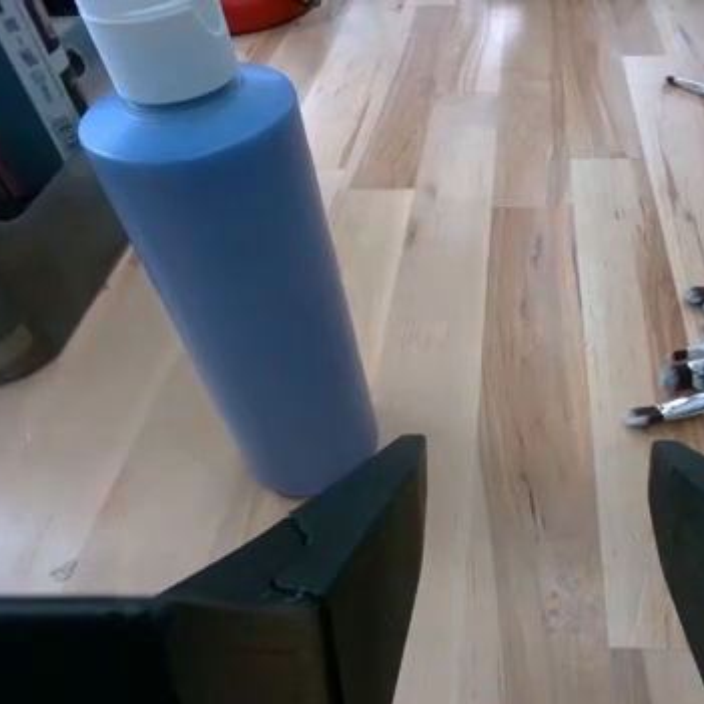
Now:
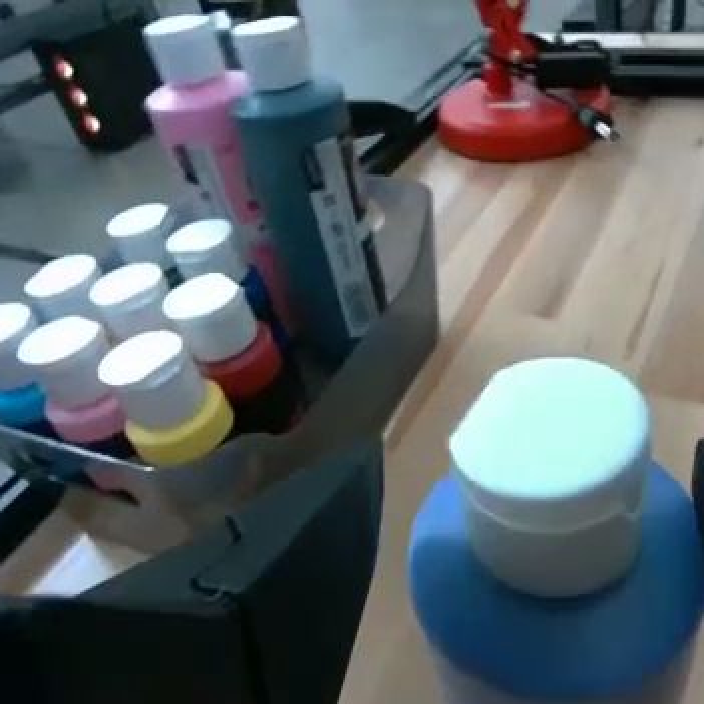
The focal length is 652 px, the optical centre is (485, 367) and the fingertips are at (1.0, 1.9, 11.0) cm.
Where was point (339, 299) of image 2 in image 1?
[48, 131]
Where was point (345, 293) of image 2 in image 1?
[54, 126]
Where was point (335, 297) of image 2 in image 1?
[42, 128]
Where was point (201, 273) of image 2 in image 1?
out of view
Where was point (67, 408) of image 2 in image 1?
out of view
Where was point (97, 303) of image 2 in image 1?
out of view
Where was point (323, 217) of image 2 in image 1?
[9, 44]
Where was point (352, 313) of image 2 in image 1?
[65, 146]
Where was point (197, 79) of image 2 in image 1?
out of view
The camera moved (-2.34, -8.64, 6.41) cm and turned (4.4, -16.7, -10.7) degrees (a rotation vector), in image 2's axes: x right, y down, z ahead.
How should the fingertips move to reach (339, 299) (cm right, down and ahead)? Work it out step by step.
Match in image 1: (48, 131)
Lens distortion: small
Corrected for the turn = (48, 131) rotated by (-4.4, 16.7, 10.7) degrees = (328, 162)
Parallax in y = 162 − 299 = -137 px
Pixels from centre = 162 − 367 = -205 px
Depth = (focal length × move down − pixels from centre × move ahead) / parallax = (652 × (-8.64) − (-205) × 6.41) / (-137) = (-5633.28 − (-1314.05)) / (-137) = -4319.23 / (-137) = 31.5 cm
Right of the camera = (x − centre x) × depth / focal length = (339 − 485) × 31.5 / 652 = -7.1 cm
Down from the camera = (y − centre y) × depth / focal length = (299 − 367) × 31.5 / 652 = -3.3 cm
Offset = (right, down, depth) − fingertips = (-7.1, -3.3, 31.5) − (1.0, 1.9, 11.0) = (-8.1, -5.2, 20.5) cm
Would the fingertips close on that exact spot? no
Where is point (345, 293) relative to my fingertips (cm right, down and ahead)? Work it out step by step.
Match in image 1: (54, 126)
Lens distortion: small
Corrected for the turn = (54, 126) rotated by (-4.4, 16.7, 10.7) degrees = (333, 158)
Parallax in y = 158 − 293 = -135 px
Pixels from centre = 158 − 367 = -209 px
Depth = (focal length × move down − pixels from centre × move ahead) / parallax = (652 × (-8.64) − (-209) × 6.41) / (-135) = (-5633.28 − (-1339.69)) / (-135) = -4293.59 / (-135) = 31.8 cm
Right of the camera = (x − centre x) × depth / focal length = (345 − 485) × 31.8 / 652 = -6.8 cm
Down from the camera = (y − centre y) × depth / focal length = (293 − 367) × 31.8 / 652 = -3.6 cm
Offset = (right, down, depth) − fingertips = (-6.8, -3.6, 31.8) − (1.0, 1.9, 11.0) = (-7.8, -5.5, 20.8) cm
Would the fingertips close on that exact spot? no
